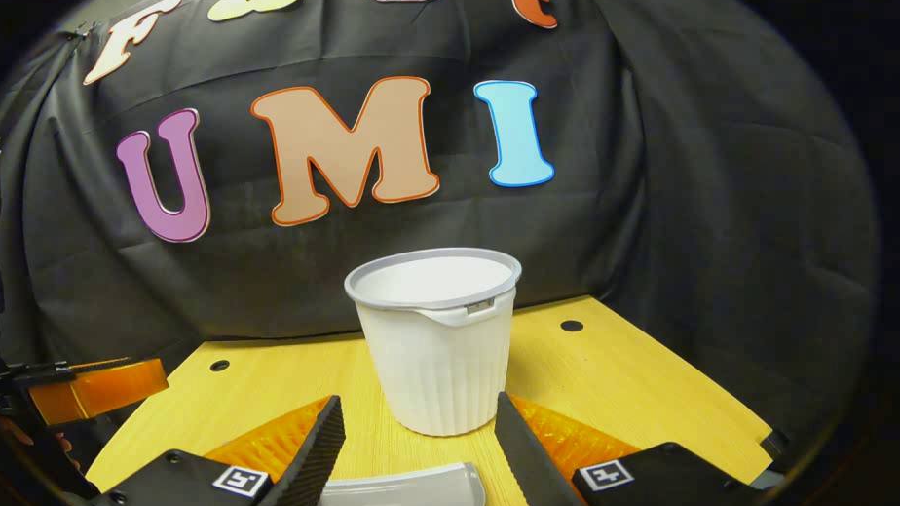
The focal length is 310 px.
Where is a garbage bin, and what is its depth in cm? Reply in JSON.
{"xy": [436, 348], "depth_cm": 32.2}
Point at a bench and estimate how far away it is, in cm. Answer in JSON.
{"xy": [621, 387], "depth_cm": 41.0}
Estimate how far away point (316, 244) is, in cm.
63.5
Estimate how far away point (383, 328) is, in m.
0.34
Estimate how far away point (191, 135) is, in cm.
46.9
